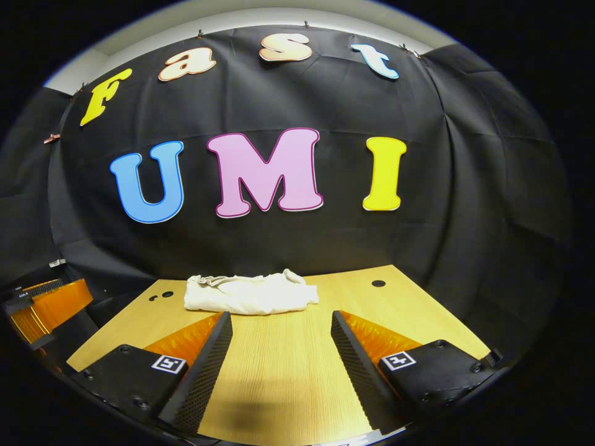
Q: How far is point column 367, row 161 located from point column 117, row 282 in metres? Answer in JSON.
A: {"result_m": 1.351}
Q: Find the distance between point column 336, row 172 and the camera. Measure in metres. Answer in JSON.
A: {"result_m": 0.650}
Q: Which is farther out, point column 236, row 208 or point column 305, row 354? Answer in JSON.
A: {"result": "point column 236, row 208"}
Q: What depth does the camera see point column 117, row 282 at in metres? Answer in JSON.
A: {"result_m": 0.680}
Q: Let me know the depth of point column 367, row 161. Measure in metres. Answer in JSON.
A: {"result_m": 0.651}
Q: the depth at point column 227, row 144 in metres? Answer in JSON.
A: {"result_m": 0.559}
